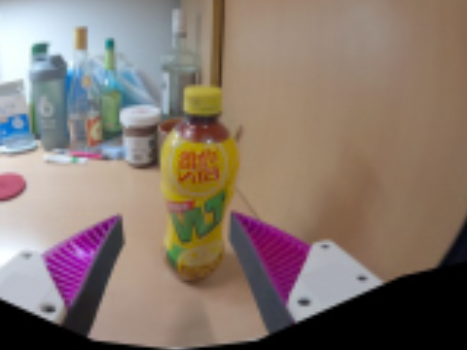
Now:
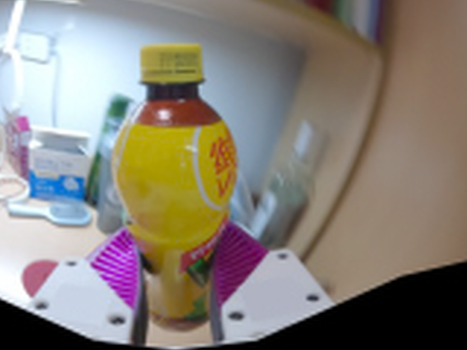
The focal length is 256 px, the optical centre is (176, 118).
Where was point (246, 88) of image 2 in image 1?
[145, 16]
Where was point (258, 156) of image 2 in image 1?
hidden
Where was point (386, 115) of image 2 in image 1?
out of view
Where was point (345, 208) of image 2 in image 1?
[227, 60]
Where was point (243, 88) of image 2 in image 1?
[142, 17]
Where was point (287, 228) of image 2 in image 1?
hidden
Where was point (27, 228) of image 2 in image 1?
out of view
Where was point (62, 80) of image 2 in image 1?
[1, 57]
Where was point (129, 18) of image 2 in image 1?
out of view
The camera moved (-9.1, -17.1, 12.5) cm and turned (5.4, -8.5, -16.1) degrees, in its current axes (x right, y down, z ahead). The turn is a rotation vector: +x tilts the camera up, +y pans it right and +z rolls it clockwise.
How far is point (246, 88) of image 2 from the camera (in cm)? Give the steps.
In image 1: (145, 16)
Lens distortion: too large to triangulate
Estimated depth ≈ 67.2 cm
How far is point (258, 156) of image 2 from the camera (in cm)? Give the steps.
In image 1: hidden, so can't triangulate
Estimated depth ≈ 72.4 cm
